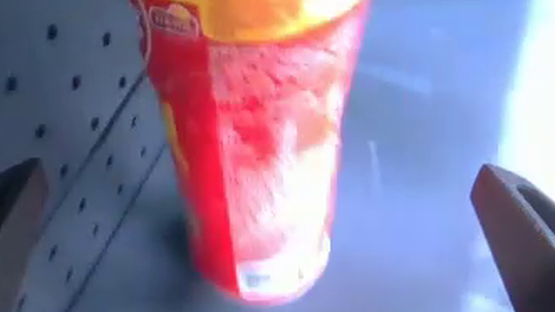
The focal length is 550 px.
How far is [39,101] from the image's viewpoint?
18.3 centimetres

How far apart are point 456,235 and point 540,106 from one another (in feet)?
0.329

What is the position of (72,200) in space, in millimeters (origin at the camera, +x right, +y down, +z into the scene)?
(-86, 18, 220)

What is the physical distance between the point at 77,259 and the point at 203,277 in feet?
0.191

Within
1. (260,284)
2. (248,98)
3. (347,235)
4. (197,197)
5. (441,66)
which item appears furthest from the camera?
(441,66)

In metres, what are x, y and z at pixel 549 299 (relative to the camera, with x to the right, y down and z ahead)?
(0.046, 0.025, 0.096)

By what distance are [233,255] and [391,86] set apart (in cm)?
16.2

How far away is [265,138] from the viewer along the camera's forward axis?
6.30 inches

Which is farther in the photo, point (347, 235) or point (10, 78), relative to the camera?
point (347, 235)

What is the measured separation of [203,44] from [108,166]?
0.418 feet

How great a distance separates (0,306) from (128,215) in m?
0.180

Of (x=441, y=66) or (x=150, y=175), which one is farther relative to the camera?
(x=441, y=66)

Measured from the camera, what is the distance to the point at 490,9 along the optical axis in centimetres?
36.9

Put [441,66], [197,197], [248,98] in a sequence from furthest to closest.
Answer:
[441,66]
[197,197]
[248,98]

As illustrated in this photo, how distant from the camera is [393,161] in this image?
0.964 feet

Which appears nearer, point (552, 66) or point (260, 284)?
point (260, 284)

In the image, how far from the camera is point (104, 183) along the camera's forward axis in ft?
0.798

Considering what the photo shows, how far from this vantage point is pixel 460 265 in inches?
10.24

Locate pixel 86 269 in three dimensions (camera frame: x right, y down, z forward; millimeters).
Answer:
(-90, 53, 245)

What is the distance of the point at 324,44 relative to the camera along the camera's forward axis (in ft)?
0.467

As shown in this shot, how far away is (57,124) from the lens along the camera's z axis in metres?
0.197

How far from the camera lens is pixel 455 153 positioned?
11.73 inches

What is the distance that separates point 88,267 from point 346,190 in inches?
5.23
